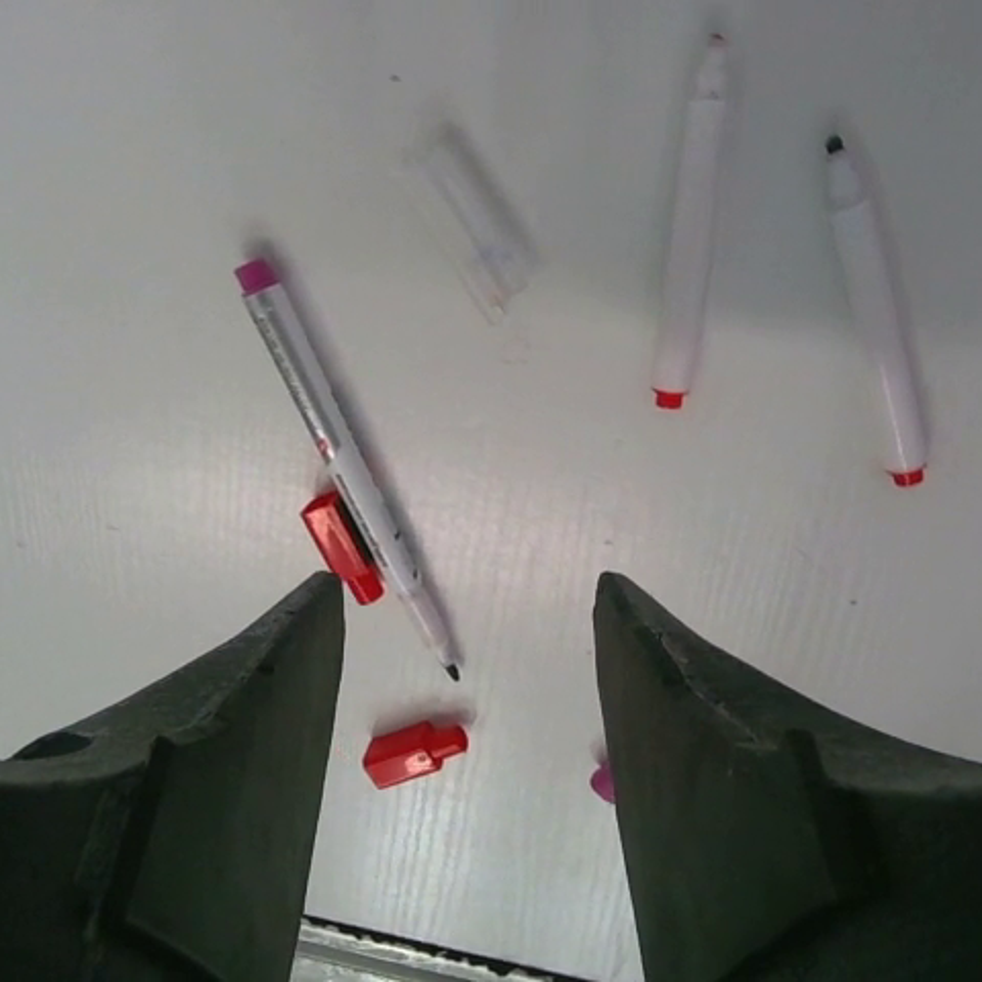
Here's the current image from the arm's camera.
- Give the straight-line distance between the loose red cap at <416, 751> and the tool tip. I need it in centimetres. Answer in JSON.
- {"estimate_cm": 12.6}
